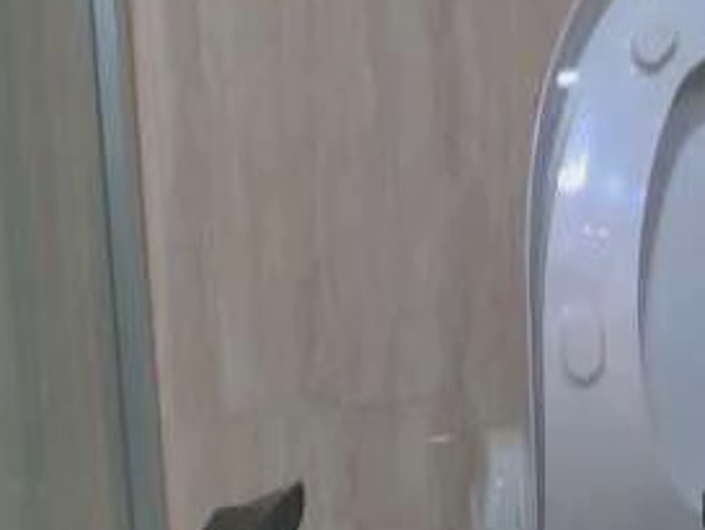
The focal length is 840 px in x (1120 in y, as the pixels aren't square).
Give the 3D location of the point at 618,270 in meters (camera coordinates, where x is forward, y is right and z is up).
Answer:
(0.669, 0.217, -0.003)

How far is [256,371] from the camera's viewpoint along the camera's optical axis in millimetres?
1031

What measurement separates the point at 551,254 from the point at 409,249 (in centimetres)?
34.6

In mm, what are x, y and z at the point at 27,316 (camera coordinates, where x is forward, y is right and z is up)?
(841, -305, -36)

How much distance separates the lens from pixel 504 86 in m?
0.984

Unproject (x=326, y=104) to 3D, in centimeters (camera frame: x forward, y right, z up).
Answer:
(99.8, -3.0, 14.1)

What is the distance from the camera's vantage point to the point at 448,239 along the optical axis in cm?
100.5

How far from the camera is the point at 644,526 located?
65.8 centimetres

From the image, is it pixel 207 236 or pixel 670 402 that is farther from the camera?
pixel 207 236

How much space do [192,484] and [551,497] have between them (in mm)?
521

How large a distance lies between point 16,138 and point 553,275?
0.522 meters

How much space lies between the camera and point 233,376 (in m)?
1.034

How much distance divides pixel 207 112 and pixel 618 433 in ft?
1.872

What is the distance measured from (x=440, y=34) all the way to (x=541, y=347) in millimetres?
414

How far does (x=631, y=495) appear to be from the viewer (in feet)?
2.150

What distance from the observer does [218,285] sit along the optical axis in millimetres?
1027

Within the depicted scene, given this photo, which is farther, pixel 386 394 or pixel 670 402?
pixel 386 394

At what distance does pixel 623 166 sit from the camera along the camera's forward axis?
0.682 meters

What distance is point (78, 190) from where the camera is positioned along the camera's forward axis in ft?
3.150

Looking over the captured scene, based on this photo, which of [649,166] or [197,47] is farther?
[197,47]

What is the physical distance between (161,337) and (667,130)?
62.0 centimetres
